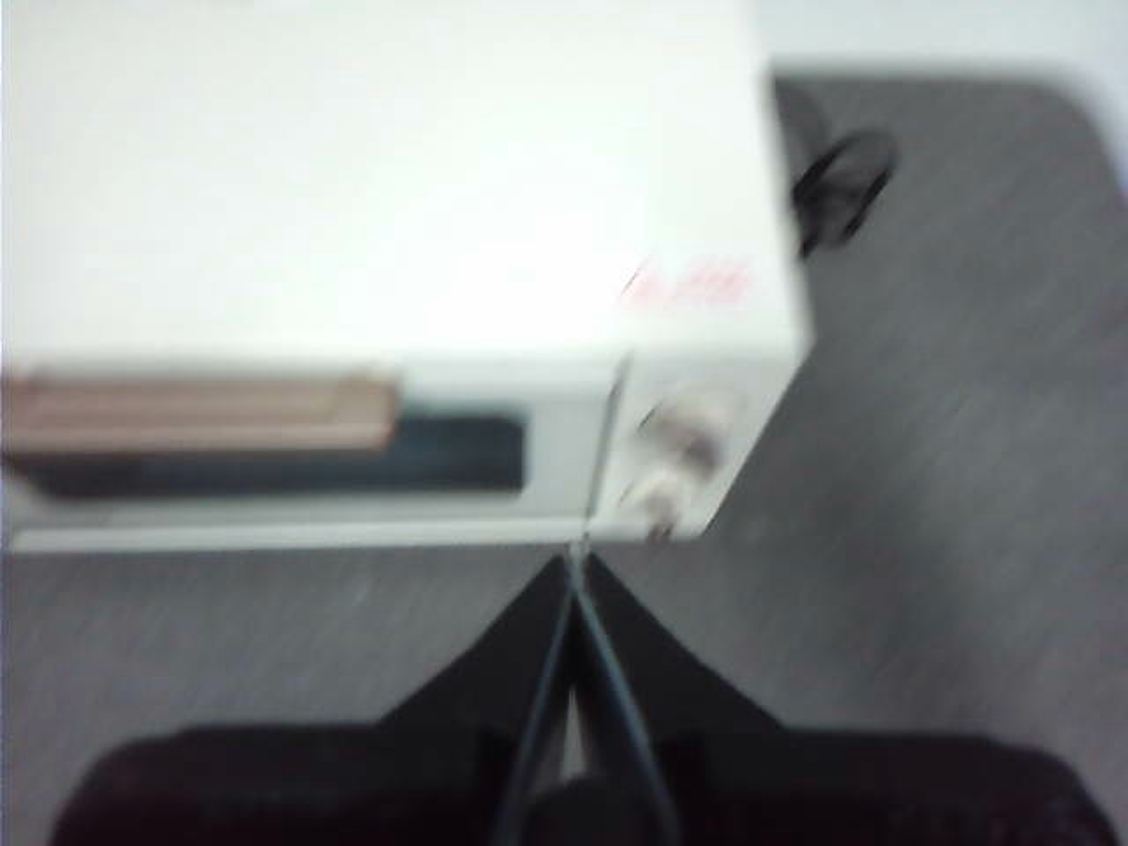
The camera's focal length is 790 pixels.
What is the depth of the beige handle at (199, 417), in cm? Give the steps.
Real size ≈ 2.6 cm
Opposite edges: (199, 376), (199, 452)
Apparent size = 452 − 376 = 76 px
Depth = focal length × real size / apparent size = 790 × 2.6 / 76 = 27.0 cm
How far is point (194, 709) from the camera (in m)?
0.40
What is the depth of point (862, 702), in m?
0.42
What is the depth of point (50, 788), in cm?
37.3
